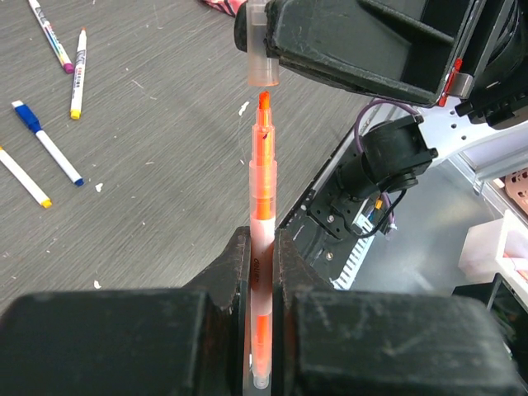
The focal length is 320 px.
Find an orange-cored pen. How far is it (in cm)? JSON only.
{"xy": [262, 164], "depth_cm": 11.0}
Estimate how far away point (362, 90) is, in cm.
14.8
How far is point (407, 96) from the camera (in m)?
0.125
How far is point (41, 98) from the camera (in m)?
0.363
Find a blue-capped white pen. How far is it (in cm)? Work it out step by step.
Position in the image: (22, 110)
Edge pixels: (16, 102), (81, 185)
Size in the image = √((81 − 16)² + (185 − 102)²) = 105 px
Physical size ≈ 11.1 cm
Distance = focal length × physical size ÷ size in the image = 320 × 11.1 ÷ 105 = 33.8 cm
